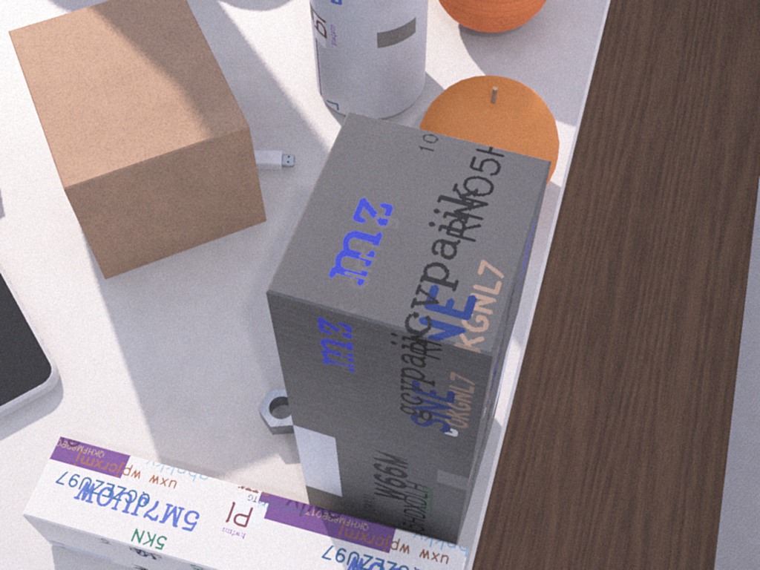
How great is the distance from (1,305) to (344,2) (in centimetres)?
23.8

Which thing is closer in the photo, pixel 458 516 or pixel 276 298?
pixel 276 298

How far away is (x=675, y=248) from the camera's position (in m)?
1.533

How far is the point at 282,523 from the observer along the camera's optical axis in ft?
1.367

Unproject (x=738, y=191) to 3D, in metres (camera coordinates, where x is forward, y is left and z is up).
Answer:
(1.590, -0.578, 0.151)

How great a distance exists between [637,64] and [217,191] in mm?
1381

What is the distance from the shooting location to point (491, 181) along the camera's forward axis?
12.29 inches

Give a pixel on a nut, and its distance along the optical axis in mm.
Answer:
[267, 410], 479 mm

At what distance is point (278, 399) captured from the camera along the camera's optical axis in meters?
0.486

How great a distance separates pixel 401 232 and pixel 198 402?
227 millimetres

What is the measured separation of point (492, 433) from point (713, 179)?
124.6cm

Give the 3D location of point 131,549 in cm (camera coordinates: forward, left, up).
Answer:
(41.7, 10.5, -11.2)

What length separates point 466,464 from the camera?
13.90 inches

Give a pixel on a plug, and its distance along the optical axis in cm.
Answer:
(273, 159), 56.5 cm

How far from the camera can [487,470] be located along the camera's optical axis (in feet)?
1.552

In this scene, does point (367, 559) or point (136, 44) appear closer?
point (367, 559)

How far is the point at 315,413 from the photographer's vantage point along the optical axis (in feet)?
1.176

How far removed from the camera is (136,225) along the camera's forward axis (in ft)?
1.657

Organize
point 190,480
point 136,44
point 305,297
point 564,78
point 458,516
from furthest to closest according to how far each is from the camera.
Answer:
point 564,78
point 136,44
point 190,480
point 458,516
point 305,297
